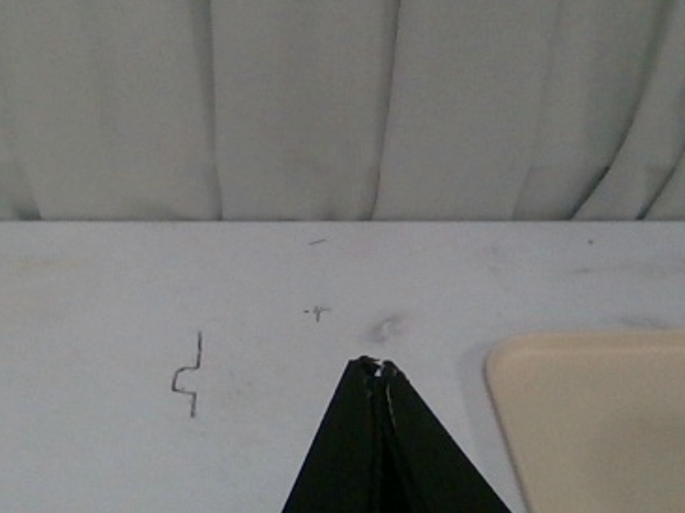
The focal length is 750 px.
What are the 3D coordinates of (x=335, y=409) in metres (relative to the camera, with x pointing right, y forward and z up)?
(-0.001, 0.088, -0.018)

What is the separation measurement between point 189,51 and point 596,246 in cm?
33.6

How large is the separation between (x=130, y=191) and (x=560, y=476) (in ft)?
1.16

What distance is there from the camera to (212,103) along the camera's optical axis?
510 mm

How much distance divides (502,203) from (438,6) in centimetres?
18.0

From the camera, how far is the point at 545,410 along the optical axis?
44.4cm

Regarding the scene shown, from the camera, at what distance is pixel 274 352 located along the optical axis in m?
0.47

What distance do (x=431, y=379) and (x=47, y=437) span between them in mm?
224

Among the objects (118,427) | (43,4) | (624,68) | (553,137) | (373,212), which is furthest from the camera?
(373,212)

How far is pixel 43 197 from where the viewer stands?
1.828 feet

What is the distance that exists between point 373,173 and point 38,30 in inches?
10.05

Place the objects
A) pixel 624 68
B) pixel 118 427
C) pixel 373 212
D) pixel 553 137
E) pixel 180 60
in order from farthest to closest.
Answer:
pixel 373 212 > pixel 553 137 > pixel 624 68 > pixel 180 60 > pixel 118 427

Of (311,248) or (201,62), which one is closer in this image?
(201,62)

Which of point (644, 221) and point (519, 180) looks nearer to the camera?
point (519, 180)

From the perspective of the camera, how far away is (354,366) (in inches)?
3.85

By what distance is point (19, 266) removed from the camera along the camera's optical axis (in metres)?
0.53

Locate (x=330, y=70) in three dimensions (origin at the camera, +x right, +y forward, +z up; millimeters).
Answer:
(-8, 495, 125)

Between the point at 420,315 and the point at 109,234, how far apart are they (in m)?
0.25

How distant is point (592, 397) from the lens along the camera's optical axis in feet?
1.49

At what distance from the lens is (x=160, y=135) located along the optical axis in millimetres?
525

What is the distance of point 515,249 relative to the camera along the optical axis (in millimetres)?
576

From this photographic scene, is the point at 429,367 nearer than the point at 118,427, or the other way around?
the point at 118,427

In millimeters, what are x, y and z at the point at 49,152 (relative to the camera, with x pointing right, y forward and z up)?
(-213, 526, 75)
